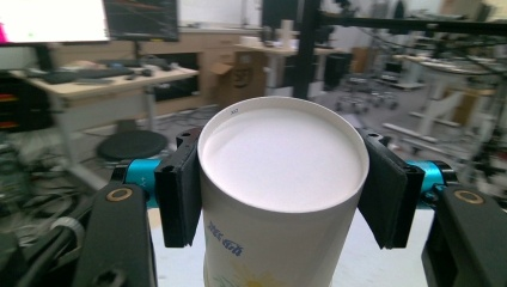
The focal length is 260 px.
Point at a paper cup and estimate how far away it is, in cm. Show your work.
Pixel: (283, 160)
Endpoints: (202, 191), (360, 191)
Size in the image = 360 - 202 = 158 px
True size: about 4.7 cm
Depth = focal length * true size / size in the image = 260 * 4.7 / 158 = 7.7 cm
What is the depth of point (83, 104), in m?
1.587
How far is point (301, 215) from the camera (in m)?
0.068
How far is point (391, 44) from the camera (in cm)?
398.3
